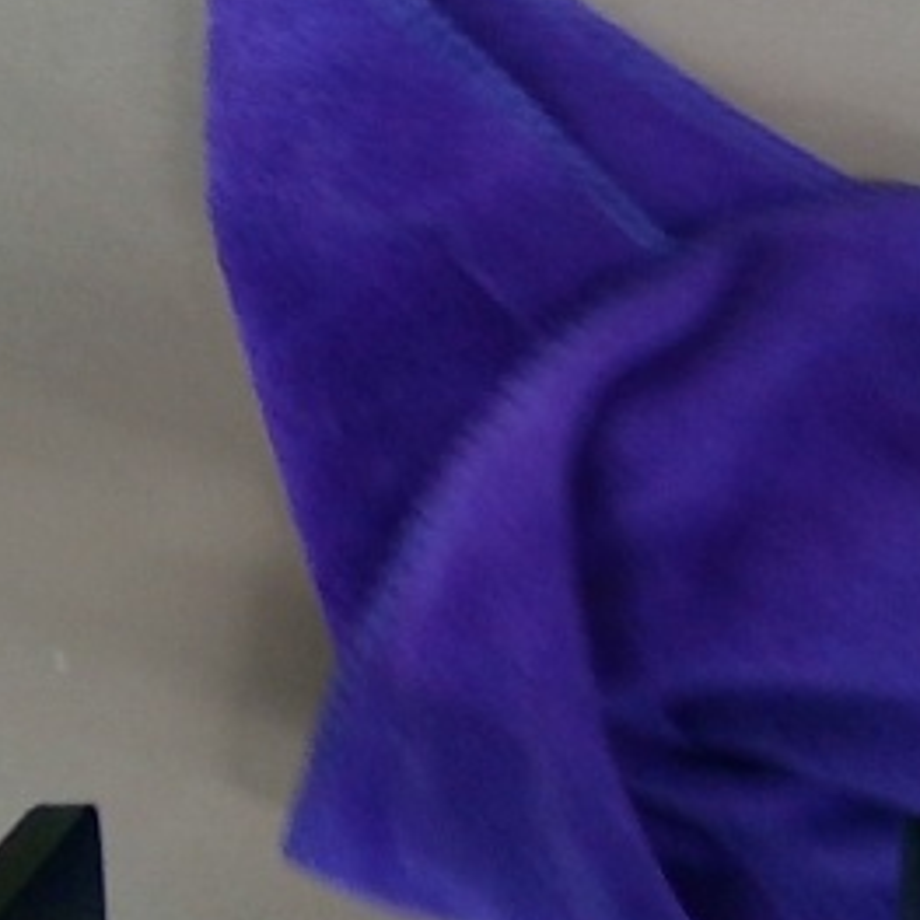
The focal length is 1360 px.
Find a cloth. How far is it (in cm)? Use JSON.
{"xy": [746, 536], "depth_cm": 21.9}
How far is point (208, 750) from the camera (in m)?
0.256
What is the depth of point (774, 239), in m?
0.212
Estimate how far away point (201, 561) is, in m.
0.243
